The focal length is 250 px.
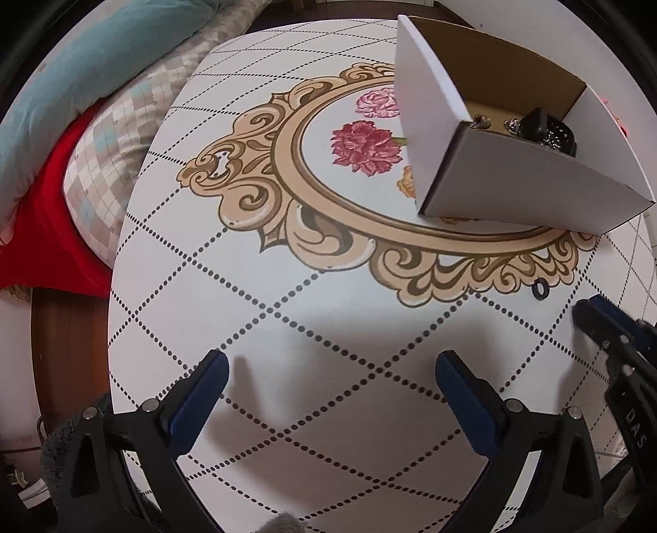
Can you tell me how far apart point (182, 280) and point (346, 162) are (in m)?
0.12

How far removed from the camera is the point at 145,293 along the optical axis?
135 mm

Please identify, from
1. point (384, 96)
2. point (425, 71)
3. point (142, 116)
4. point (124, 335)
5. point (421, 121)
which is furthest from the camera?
point (142, 116)

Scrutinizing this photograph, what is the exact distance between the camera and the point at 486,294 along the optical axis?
0.12 metres

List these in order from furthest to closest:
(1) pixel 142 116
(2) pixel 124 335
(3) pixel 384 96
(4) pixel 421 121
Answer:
(1) pixel 142 116 > (3) pixel 384 96 > (2) pixel 124 335 > (4) pixel 421 121

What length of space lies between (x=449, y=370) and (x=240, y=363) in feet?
0.33

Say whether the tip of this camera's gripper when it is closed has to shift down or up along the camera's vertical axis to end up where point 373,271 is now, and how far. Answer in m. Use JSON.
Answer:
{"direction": "up", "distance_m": 0.038}

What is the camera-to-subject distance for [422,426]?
0.11 m

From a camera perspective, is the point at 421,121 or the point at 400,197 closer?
the point at 421,121

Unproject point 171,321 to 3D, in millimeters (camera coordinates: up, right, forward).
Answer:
(-26, -97, 130)

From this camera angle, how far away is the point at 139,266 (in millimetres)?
140

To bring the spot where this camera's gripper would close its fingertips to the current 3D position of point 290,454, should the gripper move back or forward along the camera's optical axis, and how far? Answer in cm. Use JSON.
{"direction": "back", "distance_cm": 2.2}

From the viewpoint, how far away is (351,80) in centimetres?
15.9

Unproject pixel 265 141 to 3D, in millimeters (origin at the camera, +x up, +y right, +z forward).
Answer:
(94, -45, 150)

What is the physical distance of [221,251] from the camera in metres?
0.14

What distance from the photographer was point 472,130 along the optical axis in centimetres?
6.2

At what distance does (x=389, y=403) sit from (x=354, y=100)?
0.20m

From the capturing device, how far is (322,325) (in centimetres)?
12.2

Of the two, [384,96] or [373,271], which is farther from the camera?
[384,96]

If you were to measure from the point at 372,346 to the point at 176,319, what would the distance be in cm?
11.3

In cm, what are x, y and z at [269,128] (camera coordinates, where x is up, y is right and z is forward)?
(10.6, -4.3, 15.3)

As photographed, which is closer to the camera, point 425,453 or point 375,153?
point 425,453

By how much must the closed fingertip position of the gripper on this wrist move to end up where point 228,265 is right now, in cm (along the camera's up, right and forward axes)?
(4.2, -5.7, 0.3)

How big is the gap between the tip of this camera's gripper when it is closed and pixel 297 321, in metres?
0.02

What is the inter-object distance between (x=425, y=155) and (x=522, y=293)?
0.09 meters

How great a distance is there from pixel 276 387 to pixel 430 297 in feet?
0.30

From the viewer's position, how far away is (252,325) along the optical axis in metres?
0.12
